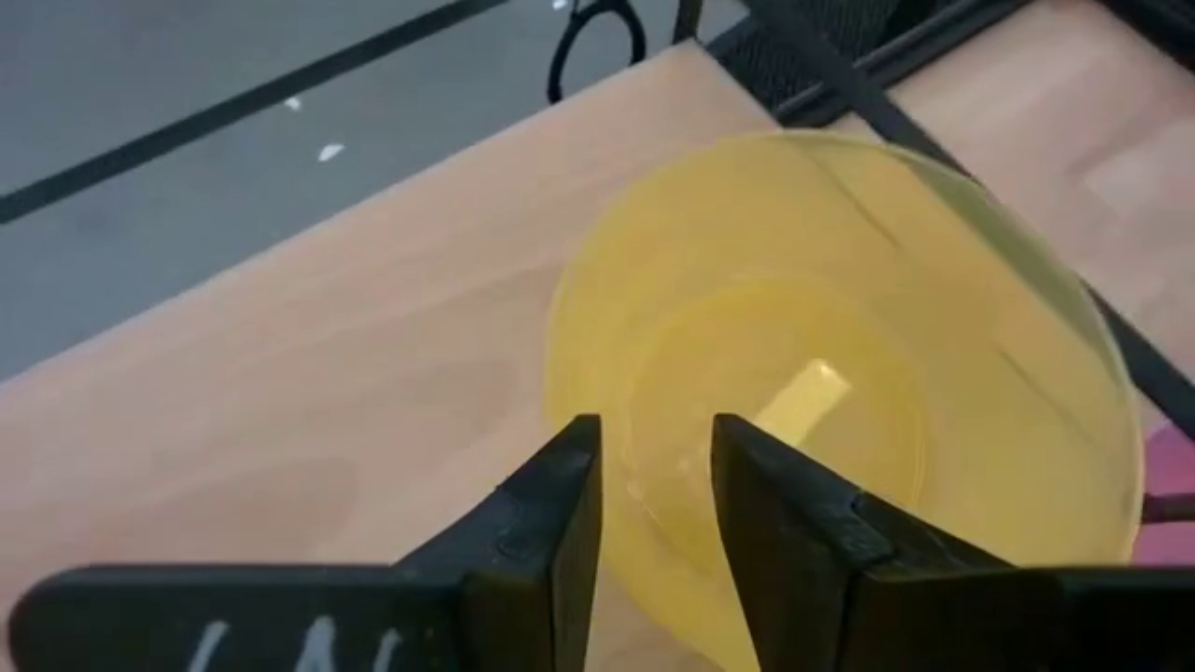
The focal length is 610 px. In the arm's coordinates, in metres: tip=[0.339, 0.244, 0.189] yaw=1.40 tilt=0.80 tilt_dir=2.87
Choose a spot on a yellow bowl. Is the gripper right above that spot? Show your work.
Yellow bowl: at (811, 290)
Spot straight below the gripper: (629, 493)
Offset right in the picture ~ 0.049 m
Offset up in the picture ~ 0.052 m
Picture right, in the arm's axes = (cos(yaw), sin(yaw)) = (cos(1.40), sin(1.40)) = (0.170, 0.985)
Picture up, in the arm's axes = (-sin(yaw), cos(yaw)) = (-0.985, 0.170)
Move = offset right * picture right + offset up * picture up = 0.049 * (0.170, 0.985) + 0.052 * (-0.985, 0.170) = (-0.043, 0.057) m
Target = tip + move = (0.339, 0.244) + (-0.043, 0.057) = (0.296, 0.301) m
Distance to move = sqrt((-0.043)**2 + 0.057**2) = 0.071 m
Lined up (within 0.02 m)? 0.071 >= 0.02, so no
